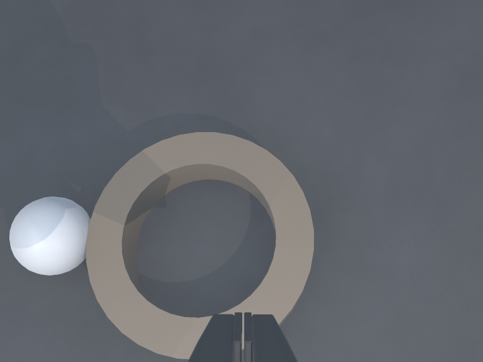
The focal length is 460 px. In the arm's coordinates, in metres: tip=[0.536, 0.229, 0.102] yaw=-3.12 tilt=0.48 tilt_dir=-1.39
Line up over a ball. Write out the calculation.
Ball: pixel (50, 235)
Going straight down, the gripper lands at: (255, 338)
Offset right in the image: about -0.096 m
Offset up in the image: about 0.045 m
Image right, in the arm's axes = (cos(yaw), sin(yaw)) = (cos(-3.12), sin(-3.12)) = (-1.000, -0.022)
Image up, in the arm's axes = (-sin(yaw), cos(yaw)) = (0.022, -1.000)
Move = offset right * image right + offset up * image up = -0.096 * (-1.000, -0.022) + 0.045 * (0.022, -1.000) = (0.097, -0.043) m
Target = tip + move = (0.536, 0.229) + (0.097, -0.043) = (0.633, 0.186) m
Distance to move = sqrt(0.097^2 + (-0.043)^2) = 0.106 m
Already lined up (within 0.02 m)? 0.106 >= 0.02, so no
